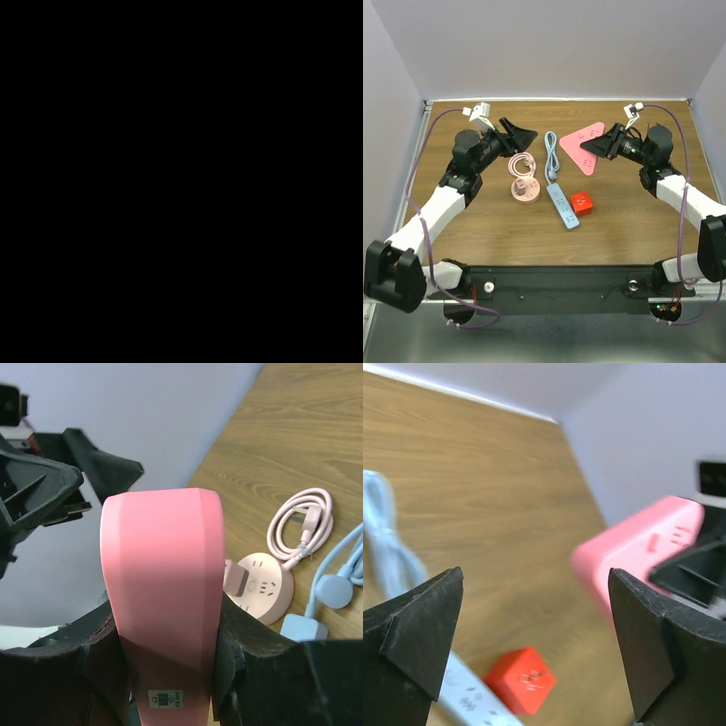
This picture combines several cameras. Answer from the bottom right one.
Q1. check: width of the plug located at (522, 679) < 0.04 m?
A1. No.

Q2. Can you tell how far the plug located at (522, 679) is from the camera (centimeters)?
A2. 37.8 cm, roughly.

